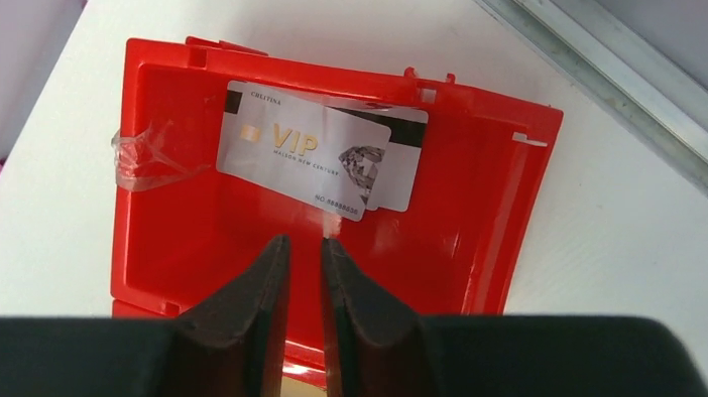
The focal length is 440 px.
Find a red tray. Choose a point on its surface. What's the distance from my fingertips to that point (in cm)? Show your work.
Where the fingertips would meet: pixel (303, 244), depth ≈ 14.9 cm
Red tray: pixel (198, 221), depth ≈ 24.7 cm
Ahead = object depth − fingertip depth = 24.7 − 14.9 = 9.8 cm
Right of the fingertips ≈ -6.1 cm
Down from the fingertips ≈ -0.1 cm
Straight-line distance = √(ahead² + right² + down²) = √(9.8² + (-6.1)² + (-0.1)²) = 11.5 cm
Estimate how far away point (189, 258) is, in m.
0.239
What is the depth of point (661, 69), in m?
0.205
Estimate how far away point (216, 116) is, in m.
0.244
